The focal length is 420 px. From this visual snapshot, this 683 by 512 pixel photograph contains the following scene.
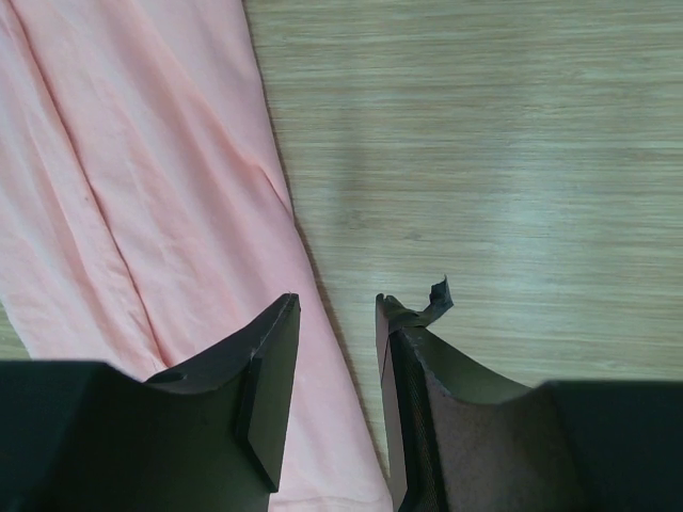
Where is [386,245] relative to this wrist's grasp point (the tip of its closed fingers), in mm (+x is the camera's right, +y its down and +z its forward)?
(28, -24, 96)

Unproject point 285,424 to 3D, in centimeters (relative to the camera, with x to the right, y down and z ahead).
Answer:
(-1.7, 4.9, 12.1)

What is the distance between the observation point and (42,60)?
0.817 feet

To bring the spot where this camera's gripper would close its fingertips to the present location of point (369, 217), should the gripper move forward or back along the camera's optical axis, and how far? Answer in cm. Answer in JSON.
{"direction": "forward", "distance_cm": 9.3}

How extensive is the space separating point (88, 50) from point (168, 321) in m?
0.17

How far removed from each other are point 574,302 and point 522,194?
7.0 cm

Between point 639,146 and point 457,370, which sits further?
point 639,146

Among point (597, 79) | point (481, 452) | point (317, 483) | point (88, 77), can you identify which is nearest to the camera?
point (481, 452)

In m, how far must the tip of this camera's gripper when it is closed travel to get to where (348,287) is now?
0.11

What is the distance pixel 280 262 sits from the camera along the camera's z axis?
0.845 ft

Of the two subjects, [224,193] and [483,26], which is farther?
[224,193]

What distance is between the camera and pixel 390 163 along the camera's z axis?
0.23 metres

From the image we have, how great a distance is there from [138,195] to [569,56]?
0.26 m

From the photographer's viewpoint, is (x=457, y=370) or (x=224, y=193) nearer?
(x=457, y=370)

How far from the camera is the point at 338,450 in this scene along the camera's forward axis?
0.29 m

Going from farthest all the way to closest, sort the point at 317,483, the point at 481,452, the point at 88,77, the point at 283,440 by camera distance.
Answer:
the point at 317,483, the point at 88,77, the point at 283,440, the point at 481,452

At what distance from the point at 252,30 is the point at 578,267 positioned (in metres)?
0.22

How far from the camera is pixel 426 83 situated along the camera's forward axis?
8.66 inches

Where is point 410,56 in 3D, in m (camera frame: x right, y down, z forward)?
(0.035, -0.105, 0.218)

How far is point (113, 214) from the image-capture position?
10.52 inches

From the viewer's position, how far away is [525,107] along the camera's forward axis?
215 mm

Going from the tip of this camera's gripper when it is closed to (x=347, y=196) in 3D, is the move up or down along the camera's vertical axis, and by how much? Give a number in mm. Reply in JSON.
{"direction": "up", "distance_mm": 52}

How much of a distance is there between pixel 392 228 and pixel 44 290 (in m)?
0.25

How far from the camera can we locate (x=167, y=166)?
0.25 metres

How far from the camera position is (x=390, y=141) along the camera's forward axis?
23.0cm

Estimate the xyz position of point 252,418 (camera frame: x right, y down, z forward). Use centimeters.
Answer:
(-1.7, 3.0, 7.7)
